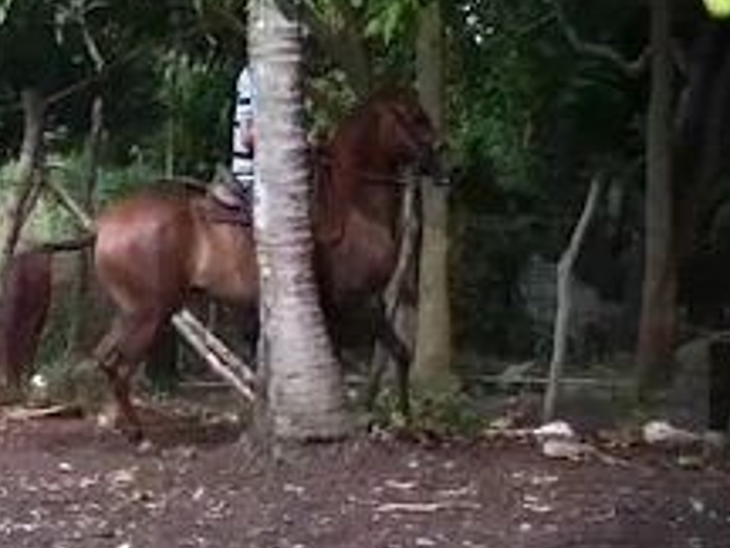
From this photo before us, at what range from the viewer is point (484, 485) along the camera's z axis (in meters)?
6.72

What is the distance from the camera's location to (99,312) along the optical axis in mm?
12147

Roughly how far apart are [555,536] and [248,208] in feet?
8.83

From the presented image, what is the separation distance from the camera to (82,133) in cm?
1134

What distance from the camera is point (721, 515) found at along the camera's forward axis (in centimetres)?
633

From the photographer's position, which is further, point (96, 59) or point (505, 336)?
point (505, 336)

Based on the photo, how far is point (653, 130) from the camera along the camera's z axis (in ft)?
38.1

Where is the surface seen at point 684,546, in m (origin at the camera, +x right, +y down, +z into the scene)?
(0.92, 0.78, 5.98)

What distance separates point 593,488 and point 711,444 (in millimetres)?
1745

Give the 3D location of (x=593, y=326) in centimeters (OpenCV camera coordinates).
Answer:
(165, 37, 1492)

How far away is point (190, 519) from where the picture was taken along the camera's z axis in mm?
6368

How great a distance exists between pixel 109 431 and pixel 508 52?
609cm

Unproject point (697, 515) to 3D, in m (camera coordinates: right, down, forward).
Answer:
(1.01, 0.73, 6.32)

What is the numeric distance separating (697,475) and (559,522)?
0.97 metres

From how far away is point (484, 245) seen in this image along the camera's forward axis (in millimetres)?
14478

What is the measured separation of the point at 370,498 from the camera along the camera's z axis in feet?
21.4

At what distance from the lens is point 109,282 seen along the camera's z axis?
8460mm

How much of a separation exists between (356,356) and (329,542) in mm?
5603

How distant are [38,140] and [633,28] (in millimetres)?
4573
